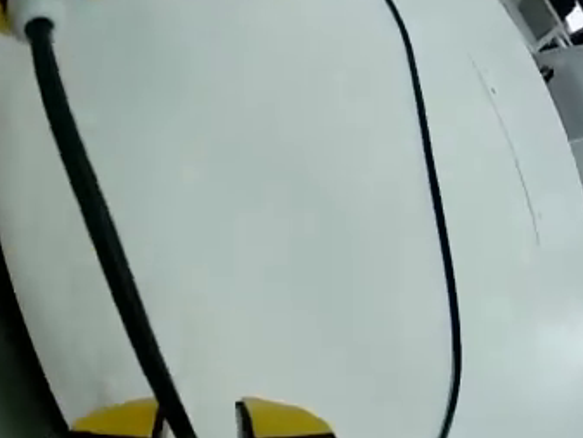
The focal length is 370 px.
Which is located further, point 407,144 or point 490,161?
point 490,161

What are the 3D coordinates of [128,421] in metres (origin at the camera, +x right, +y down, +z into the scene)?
(-0.040, 0.053, 0.078)

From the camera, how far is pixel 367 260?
9.50 inches

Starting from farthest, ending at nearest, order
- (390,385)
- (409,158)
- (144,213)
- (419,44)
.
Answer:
(419,44) → (409,158) → (390,385) → (144,213)

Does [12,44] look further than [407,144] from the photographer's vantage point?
No

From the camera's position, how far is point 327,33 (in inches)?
11.04

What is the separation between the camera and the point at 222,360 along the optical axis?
0.17m

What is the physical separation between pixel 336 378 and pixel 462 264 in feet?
0.57

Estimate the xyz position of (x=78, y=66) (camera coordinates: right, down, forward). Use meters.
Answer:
(-0.112, -0.088, 0.164)

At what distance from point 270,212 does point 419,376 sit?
17.2 centimetres

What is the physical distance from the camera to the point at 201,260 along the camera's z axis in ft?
0.59

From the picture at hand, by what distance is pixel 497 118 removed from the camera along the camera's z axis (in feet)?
1.47

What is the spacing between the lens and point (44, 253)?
138 mm

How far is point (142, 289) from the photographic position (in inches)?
6.29

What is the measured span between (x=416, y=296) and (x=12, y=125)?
0.28 m

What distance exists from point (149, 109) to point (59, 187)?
2.57 inches

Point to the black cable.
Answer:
(96, 217)

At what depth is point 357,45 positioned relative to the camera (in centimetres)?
29.8
